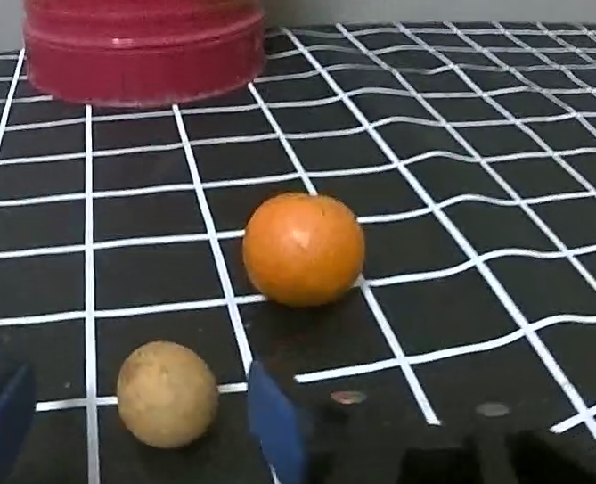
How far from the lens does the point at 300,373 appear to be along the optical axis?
196 millimetres

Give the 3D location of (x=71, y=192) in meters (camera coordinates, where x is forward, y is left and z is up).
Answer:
(0.271, 0.096, 0.021)

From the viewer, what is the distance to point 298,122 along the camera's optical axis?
1.116 feet

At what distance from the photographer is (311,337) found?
0.210 meters

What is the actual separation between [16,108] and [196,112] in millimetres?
104

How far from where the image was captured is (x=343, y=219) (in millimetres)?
208

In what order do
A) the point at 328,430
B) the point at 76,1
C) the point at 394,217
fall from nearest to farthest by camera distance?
the point at 328,430, the point at 394,217, the point at 76,1

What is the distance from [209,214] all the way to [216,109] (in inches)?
4.05

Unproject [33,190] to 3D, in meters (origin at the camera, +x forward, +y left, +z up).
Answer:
(0.271, 0.115, 0.022)

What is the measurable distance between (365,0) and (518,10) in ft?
0.503

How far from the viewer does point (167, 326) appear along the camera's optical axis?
0.681 feet

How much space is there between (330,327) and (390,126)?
0.528 ft

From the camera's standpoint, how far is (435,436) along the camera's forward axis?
3.72 inches

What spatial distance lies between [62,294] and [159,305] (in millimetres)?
35

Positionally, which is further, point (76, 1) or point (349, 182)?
point (76, 1)

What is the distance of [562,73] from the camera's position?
1.444ft

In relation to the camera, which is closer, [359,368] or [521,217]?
[359,368]

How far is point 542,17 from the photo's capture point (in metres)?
0.561

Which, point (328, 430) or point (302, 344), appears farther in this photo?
point (302, 344)

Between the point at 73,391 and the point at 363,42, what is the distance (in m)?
0.350

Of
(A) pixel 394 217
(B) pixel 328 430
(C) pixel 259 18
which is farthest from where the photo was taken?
(C) pixel 259 18

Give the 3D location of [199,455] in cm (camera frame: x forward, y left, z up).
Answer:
(16.8, 2.4, -5.7)

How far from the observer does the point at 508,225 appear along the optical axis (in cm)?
27.0
